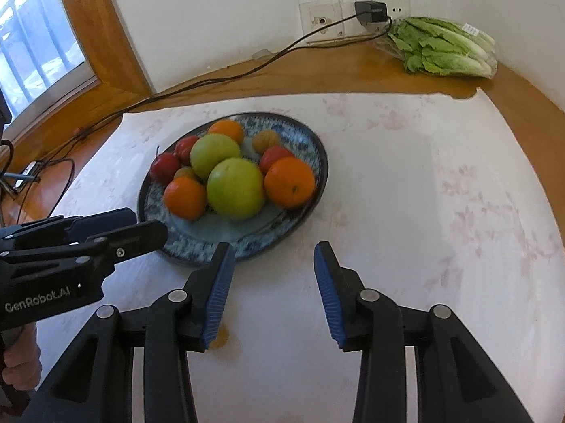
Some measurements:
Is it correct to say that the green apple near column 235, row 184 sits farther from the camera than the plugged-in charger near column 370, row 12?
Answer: no
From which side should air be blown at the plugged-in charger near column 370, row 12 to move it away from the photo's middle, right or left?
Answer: left
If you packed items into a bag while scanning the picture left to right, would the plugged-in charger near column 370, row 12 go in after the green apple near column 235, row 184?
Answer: yes
